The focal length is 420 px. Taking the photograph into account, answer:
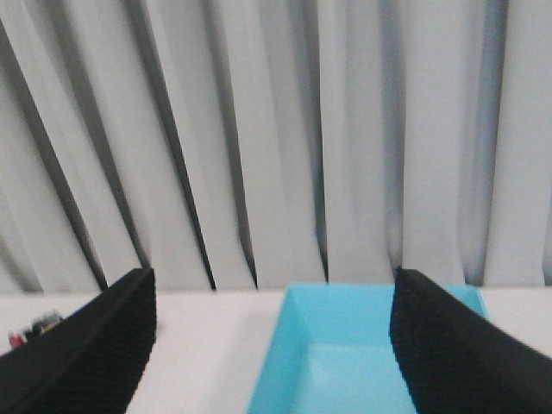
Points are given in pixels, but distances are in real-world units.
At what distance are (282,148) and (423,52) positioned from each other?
0.22m

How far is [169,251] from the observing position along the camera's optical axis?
0.74 metres

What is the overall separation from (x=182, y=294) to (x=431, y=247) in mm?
437

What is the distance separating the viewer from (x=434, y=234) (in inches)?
25.39

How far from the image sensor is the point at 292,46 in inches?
22.19

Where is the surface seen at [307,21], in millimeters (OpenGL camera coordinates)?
(45, 230, -559)

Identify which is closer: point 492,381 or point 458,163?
point 492,381

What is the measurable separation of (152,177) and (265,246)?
0.21 metres

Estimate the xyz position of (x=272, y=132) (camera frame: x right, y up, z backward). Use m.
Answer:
(0.000, 0.092, -0.602)

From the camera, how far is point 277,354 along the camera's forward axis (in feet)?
1.63

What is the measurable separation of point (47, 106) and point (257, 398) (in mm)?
517

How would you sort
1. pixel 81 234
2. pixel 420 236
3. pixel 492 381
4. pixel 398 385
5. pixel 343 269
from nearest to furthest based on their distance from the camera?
1. pixel 492 381
2. pixel 398 385
3. pixel 420 236
4. pixel 343 269
5. pixel 81 234

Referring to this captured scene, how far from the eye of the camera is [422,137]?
1.901ft

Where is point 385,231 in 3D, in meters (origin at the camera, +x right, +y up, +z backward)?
(0.178, -0.055, -0.678)

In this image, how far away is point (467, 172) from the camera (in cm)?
59.9

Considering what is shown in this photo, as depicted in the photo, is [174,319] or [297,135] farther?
[174,319]

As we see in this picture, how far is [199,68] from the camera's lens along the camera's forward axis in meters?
0.59

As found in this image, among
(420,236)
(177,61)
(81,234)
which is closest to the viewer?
(177,61)

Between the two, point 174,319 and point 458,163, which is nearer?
point 458,163

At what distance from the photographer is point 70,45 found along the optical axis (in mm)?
619

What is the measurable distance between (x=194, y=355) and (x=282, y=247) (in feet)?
0.69

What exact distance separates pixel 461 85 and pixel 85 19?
498 millimetres

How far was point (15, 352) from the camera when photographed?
2.86 inches
